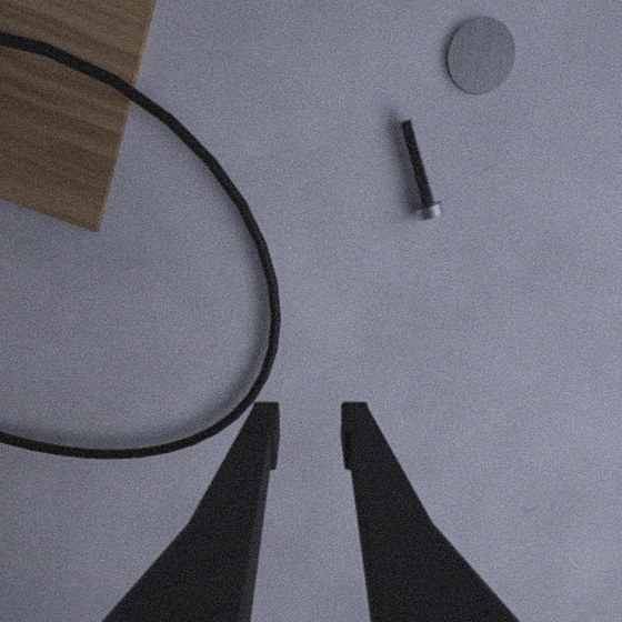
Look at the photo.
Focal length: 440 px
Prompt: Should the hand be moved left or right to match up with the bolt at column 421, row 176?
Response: Right

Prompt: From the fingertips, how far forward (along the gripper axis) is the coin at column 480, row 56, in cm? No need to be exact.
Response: 5 cm

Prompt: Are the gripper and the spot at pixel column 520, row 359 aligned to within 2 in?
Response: No

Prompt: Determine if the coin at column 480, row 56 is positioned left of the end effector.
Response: No

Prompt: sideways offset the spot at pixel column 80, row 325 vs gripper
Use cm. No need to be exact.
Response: 9 cm left

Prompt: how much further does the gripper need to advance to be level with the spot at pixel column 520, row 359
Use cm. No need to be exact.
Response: 5 cm

